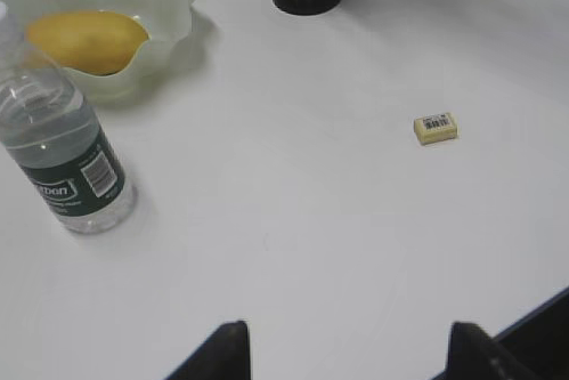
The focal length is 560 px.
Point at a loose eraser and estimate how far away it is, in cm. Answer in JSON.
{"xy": [438, 129], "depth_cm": 46.6}
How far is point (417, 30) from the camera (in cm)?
57.1
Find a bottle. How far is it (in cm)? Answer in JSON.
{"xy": [62, 142], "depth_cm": 35.9}
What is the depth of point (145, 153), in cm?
48.1
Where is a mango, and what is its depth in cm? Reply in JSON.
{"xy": [83, 40], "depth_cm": 50.3}
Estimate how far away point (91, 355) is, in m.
0.369
